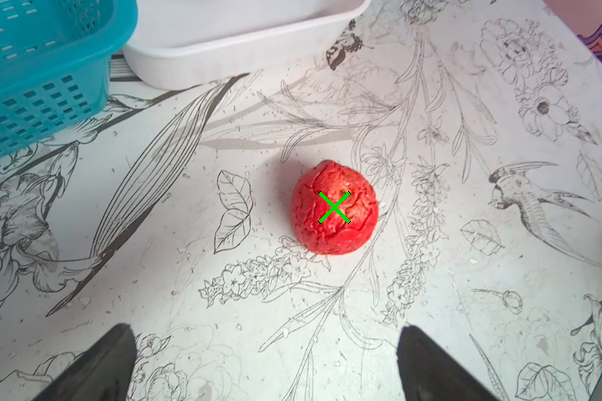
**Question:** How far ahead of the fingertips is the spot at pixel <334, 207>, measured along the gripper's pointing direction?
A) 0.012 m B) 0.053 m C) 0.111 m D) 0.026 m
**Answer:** C)

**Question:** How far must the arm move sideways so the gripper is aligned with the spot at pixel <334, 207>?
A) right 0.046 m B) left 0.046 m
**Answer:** A)

